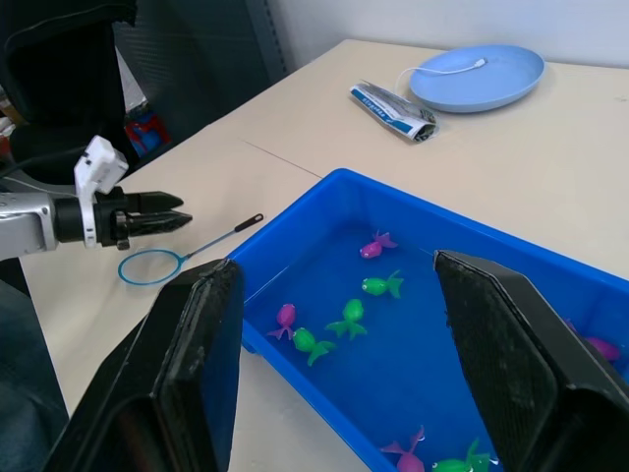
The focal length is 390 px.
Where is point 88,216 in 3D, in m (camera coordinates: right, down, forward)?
(-0.226, -0.017, 0.383)

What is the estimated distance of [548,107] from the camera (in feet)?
1.695

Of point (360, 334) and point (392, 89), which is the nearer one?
point (360, 334)

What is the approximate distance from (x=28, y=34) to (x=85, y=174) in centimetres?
67.5

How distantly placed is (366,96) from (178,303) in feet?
1.988

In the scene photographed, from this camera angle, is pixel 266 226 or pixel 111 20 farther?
pixel 111 20

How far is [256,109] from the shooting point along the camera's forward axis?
0.743 meters

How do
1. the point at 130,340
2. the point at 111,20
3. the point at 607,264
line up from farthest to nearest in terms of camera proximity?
the point at 111,20, the point at 607,264, the point at 130,340

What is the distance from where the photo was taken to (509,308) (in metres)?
0.067

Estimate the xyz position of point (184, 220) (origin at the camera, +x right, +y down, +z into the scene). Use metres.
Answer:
(-0.153, -0.015, 0.452)

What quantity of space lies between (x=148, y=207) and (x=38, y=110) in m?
0.716

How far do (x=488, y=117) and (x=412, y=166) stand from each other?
145mm

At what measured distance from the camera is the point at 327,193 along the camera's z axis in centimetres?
38.4

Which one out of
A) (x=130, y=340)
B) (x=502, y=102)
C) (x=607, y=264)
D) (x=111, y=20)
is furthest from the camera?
(x=111, y=20)

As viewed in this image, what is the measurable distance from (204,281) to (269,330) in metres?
0.289

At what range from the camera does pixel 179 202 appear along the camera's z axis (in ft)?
1.544

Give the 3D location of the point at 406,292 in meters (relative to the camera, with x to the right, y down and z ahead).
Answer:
(0.085, 0.054, 0.355)

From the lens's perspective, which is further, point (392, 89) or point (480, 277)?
point (392, 89)

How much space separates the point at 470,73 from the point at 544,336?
0.665 metres

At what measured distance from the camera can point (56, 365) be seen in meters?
0.410

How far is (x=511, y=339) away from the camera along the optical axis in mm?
64

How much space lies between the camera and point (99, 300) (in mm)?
465

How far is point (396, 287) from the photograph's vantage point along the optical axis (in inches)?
14.16
